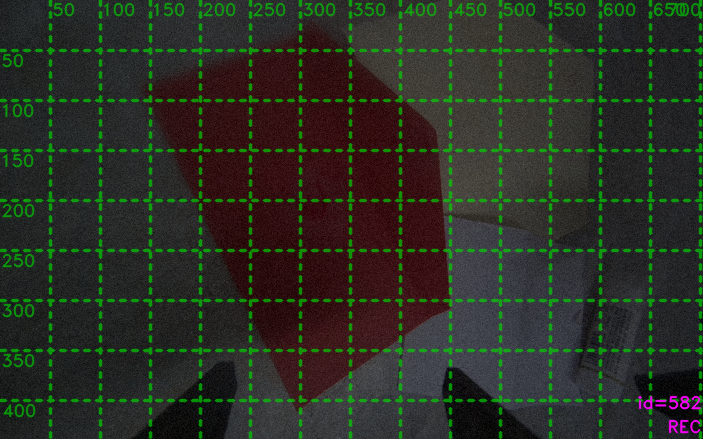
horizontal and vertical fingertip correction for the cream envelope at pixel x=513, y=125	0.16 metres to the right; 0.07 metres up
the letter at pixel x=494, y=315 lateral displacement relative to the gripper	0.12 metres to the right
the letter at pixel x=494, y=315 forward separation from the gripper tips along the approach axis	0.08 metres
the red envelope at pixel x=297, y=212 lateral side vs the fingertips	left
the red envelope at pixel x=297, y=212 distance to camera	0.17 metres
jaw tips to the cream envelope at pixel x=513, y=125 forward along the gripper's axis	0.17 metres
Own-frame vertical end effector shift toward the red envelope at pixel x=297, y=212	up
